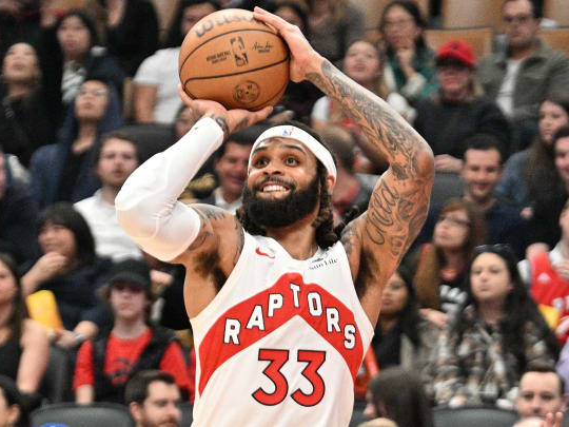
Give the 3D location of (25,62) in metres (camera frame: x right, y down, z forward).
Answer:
(-1.96, -1.14, 20.06)

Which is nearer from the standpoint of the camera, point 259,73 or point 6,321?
point 259,73

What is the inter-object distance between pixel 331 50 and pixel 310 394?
11.6 meters

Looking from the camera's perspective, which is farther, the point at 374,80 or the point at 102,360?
the point at 374,80

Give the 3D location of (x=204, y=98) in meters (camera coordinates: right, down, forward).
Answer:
(-0.28, -0.40, 9.23)

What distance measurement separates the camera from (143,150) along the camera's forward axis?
60.3ft

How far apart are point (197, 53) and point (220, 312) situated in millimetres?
945

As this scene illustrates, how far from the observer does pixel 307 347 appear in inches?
351

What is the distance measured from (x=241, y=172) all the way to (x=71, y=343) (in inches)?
67.0

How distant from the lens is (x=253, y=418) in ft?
28.8

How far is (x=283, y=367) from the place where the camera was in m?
8.85

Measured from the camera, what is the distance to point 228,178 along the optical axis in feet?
52.7

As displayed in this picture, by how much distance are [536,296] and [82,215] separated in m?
2.98

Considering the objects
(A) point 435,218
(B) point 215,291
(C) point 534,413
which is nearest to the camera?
(B) point 215,291

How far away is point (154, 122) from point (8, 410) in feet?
21.2

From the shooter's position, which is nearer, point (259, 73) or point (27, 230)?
point (259, 73)

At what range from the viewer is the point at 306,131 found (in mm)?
9522

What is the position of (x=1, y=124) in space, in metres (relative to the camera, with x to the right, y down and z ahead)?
(-2.11, -0.66, 19.67)

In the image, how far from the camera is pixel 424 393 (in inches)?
515

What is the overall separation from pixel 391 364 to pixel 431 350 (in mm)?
331

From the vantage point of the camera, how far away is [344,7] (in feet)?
67.9

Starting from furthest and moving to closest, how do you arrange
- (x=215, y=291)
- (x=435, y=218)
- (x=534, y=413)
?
(x=435, y=218)
(x=534, y=413)
(x=215, y=291)

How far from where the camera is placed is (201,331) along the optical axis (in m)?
8.98
